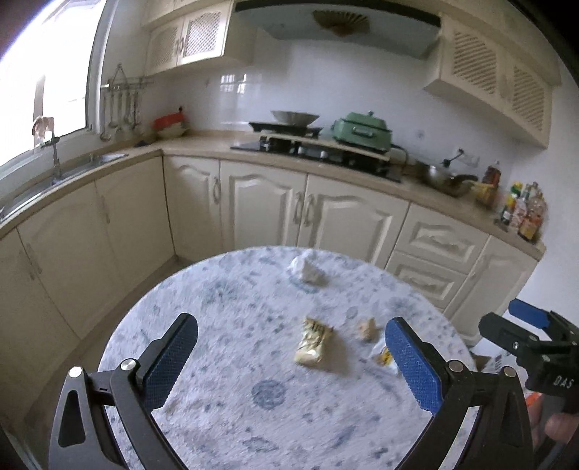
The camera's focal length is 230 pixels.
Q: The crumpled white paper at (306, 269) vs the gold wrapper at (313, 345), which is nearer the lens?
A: the gold wrapper
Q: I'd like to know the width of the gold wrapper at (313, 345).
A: around 0.033 m
